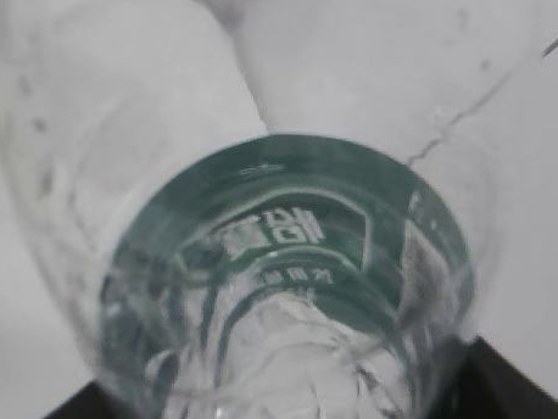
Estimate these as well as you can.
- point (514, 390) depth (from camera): 0.084 metres.
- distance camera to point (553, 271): 0.395 metres.
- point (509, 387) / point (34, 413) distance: 0.268 metres.
